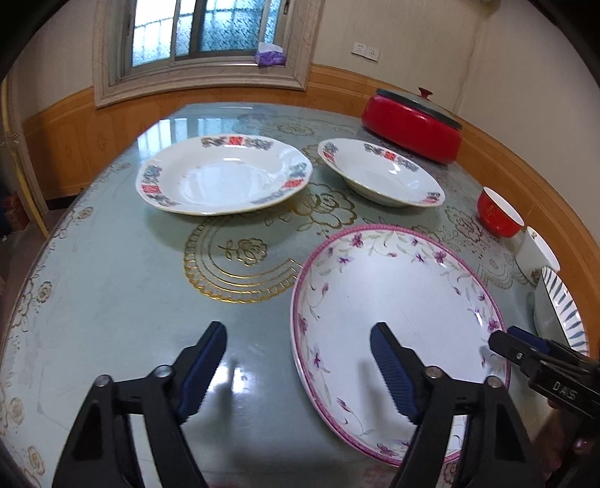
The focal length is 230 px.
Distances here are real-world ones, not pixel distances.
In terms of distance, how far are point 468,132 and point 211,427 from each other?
182.6 cm

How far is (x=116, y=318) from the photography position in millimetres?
136

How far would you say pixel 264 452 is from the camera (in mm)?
101

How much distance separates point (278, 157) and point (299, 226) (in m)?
0.105

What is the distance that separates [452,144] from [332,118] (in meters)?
0.371

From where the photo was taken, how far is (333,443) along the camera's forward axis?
0.358 feet

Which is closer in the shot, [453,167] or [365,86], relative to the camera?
[453,167]

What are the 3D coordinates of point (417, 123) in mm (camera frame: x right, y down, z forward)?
(305, -356, 455)

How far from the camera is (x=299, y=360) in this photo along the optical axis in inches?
4.40

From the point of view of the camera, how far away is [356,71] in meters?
0.977

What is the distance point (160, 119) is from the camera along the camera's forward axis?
3.429ft

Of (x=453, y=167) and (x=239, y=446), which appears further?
(x=453, y=167)

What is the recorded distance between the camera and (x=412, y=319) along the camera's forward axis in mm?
167

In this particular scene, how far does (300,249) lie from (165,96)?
1.454 m

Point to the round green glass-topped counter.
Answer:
[112, 300]

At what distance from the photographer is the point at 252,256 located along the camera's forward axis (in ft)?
0.653

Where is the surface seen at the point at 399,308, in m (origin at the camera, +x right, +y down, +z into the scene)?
(0.081, 0.037, 0.172)

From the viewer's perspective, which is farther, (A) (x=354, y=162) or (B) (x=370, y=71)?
(B) (x=370, y=71)
